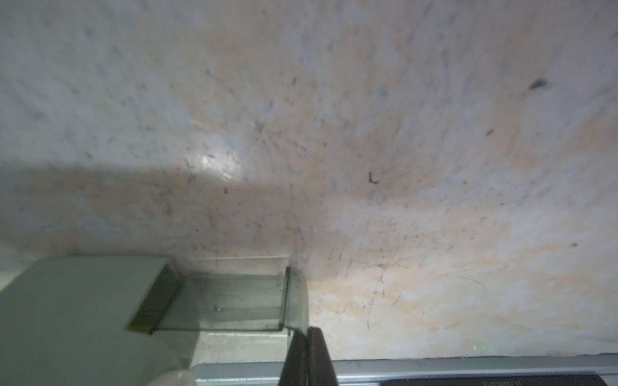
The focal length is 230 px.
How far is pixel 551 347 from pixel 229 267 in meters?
0.231

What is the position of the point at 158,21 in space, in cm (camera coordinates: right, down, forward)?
(-3.4, -3.6, 5.2)

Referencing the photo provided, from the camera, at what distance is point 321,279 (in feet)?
0.343

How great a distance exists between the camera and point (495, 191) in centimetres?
8.2

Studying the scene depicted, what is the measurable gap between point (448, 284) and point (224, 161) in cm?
11.7

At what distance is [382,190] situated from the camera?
0.080m

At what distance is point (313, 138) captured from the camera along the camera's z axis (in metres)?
0.069

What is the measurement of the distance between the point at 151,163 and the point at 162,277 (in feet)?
0.143

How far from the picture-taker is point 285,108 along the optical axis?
2.51 inches

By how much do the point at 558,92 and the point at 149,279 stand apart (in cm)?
14.2

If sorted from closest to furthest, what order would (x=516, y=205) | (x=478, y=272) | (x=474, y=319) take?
1. (x=516, y=205)
2. (x=478, y=272)
3. (x=474, y=319)

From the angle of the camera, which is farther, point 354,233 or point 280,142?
point 354,233

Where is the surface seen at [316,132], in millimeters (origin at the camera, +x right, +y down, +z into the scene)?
(2, -17, 68)

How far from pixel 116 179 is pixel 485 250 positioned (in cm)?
14.6

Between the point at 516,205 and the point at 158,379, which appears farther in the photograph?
the point at 516,205

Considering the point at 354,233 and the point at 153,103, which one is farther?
the point at 354,233

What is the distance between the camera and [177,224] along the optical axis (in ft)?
0.274

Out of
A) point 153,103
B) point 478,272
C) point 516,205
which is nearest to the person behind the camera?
point 153,103

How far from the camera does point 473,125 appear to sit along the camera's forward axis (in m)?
0.069

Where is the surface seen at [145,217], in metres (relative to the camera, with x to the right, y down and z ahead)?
(-0.059, 0.008, 0.081)

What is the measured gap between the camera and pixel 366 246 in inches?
3.71

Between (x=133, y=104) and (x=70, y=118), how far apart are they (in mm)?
19

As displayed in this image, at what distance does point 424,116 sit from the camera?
6.7 cm
